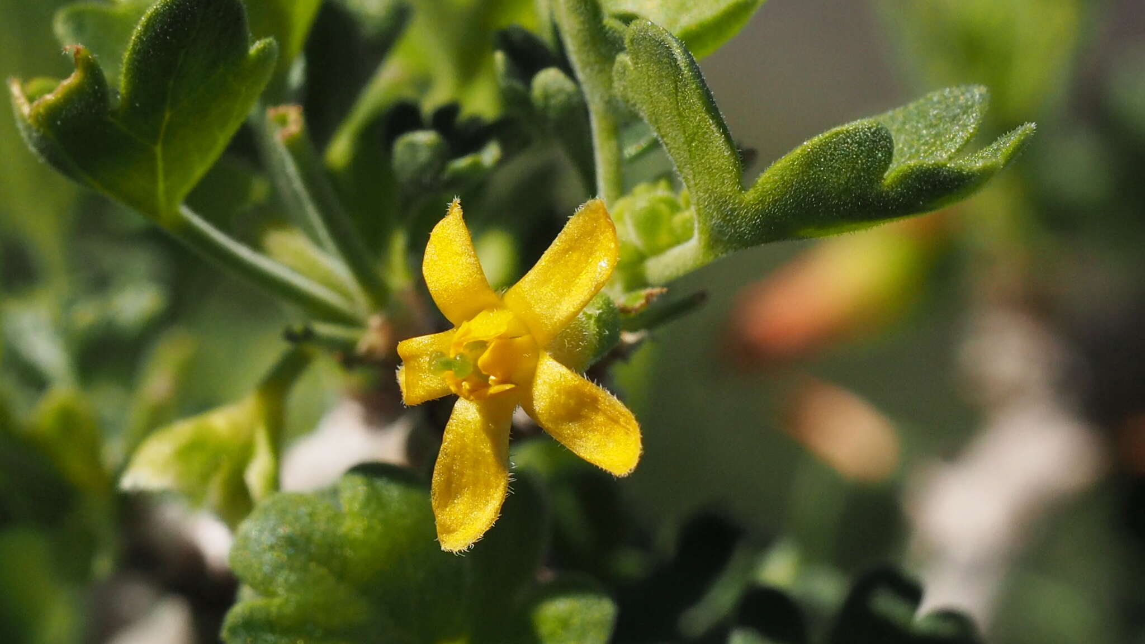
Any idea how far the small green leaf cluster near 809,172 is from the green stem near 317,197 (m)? 0.020 m
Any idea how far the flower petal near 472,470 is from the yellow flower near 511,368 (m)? 0.004 m
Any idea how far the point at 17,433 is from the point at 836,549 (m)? 0.046 m
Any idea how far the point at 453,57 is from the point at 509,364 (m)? 0.029 m
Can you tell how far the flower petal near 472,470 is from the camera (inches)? 2.2 in
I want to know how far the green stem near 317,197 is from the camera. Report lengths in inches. 2.6 in
